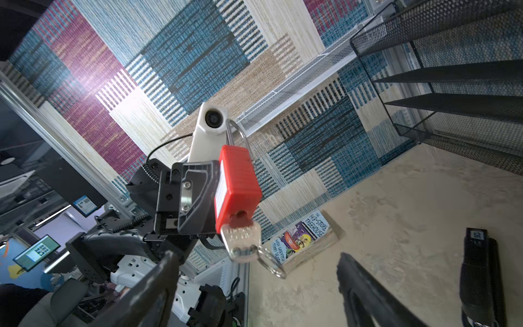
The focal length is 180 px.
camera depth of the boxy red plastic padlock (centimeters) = 10
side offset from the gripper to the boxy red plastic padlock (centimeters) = 1 left
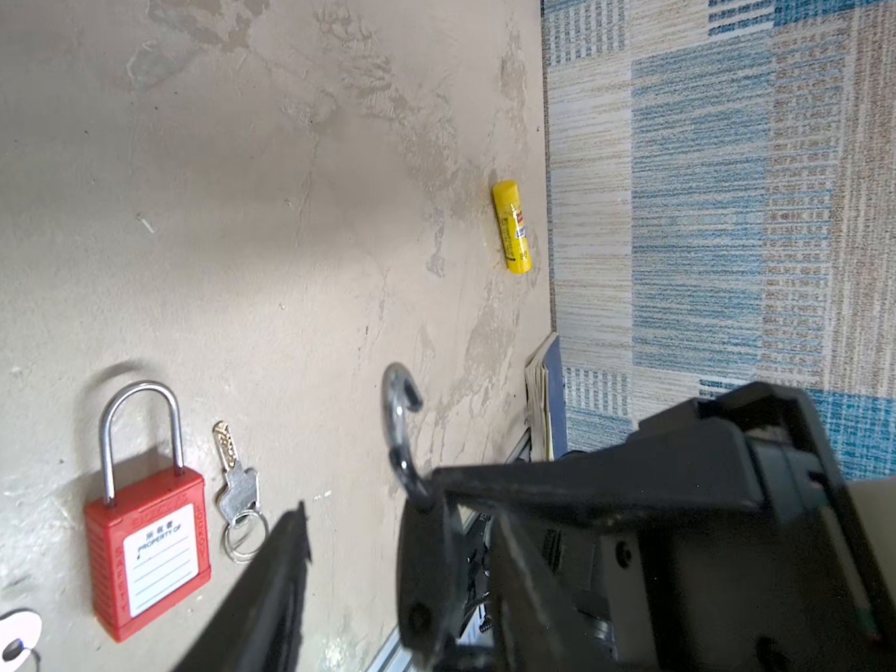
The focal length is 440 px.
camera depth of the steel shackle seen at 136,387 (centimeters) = 17
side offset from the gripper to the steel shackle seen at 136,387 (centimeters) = 10 left
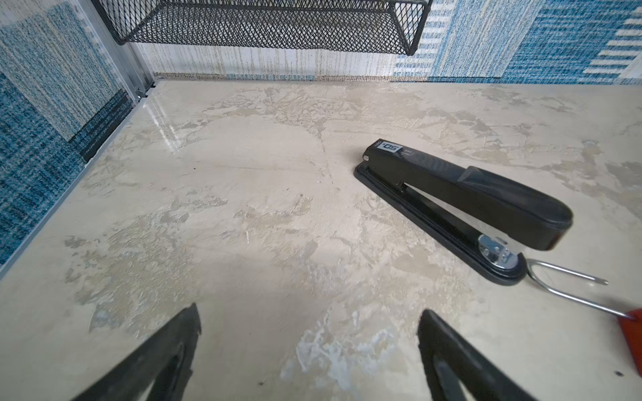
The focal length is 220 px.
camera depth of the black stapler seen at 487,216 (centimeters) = 16
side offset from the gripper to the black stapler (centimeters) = 13 right
